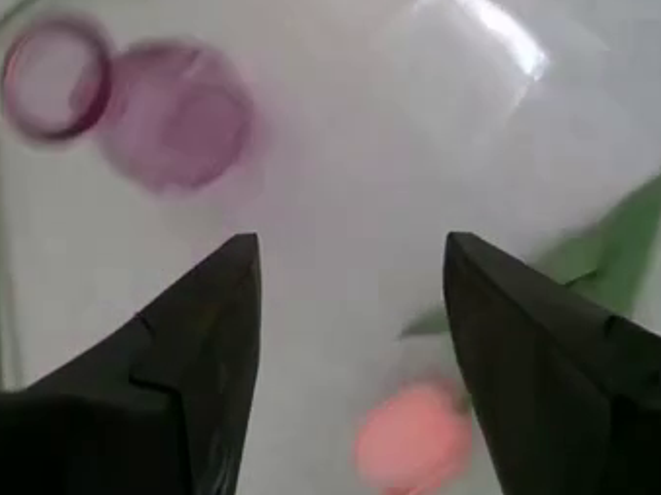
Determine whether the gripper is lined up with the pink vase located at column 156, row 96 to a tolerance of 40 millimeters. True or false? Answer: False
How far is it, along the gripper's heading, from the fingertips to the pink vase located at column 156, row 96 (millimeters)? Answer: 107 millimeters
